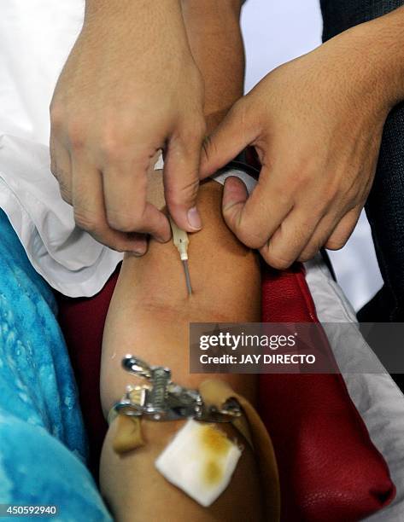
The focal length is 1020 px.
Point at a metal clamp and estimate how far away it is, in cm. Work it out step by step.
Position in the image: (167, 397)
Edges: (126, 386), (238, 416)
Span in pixels = √((238 − 126)² + (416 − 386)²) = 116 px
True span ≈ 6.5 cm
Distance from the camera = focal length × true span / span in pixels = 1020 × 6.5 / 116 = 57.2 cm
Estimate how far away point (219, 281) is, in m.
0.658
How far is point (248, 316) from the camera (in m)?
0.660
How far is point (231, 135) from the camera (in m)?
0.647
